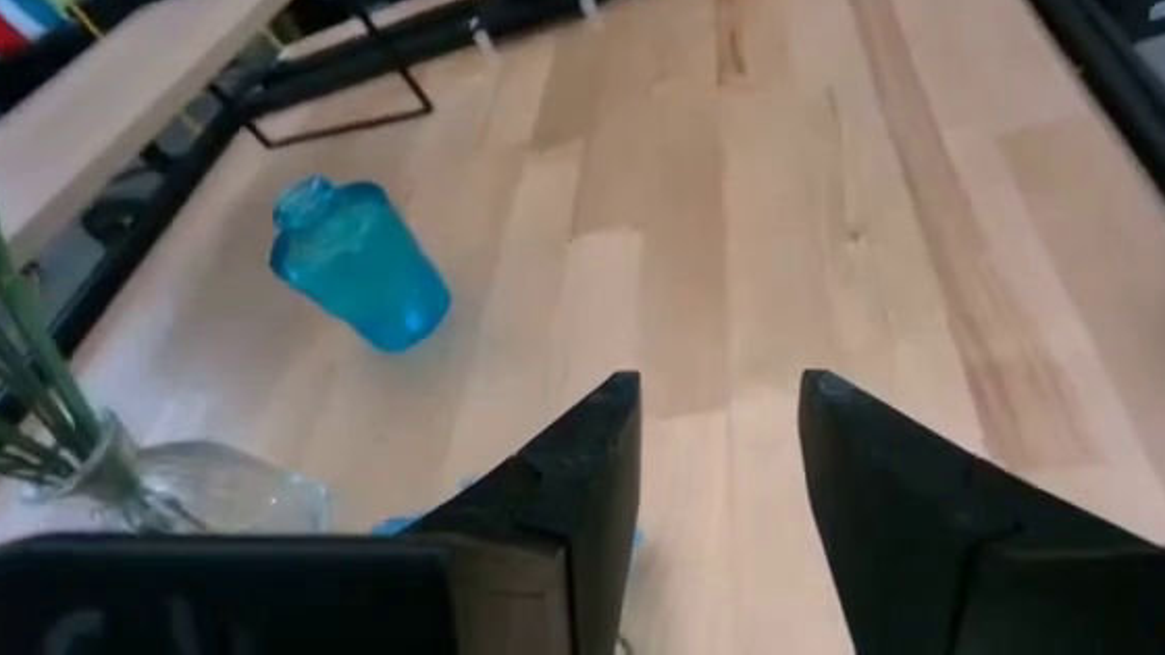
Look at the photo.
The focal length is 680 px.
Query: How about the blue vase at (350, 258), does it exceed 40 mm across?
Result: Yes
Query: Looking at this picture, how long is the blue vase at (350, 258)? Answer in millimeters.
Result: 107 mm
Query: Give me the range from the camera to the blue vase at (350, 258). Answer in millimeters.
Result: 342 mm
